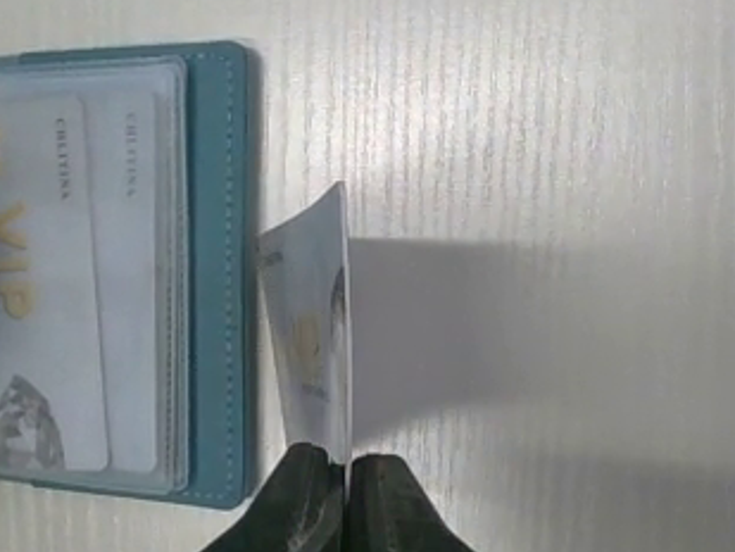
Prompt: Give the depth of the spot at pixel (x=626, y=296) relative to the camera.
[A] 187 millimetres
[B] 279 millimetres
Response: A

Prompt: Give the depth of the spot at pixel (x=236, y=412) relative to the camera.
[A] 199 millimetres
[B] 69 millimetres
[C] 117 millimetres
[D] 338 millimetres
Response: A

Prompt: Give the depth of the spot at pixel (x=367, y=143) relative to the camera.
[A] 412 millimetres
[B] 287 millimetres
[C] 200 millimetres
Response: C

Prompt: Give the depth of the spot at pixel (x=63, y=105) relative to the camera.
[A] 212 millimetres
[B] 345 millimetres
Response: A

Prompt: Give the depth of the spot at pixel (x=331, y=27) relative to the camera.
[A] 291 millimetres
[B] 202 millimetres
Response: B

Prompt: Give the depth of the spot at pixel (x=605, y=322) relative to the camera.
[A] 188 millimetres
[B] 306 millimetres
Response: A

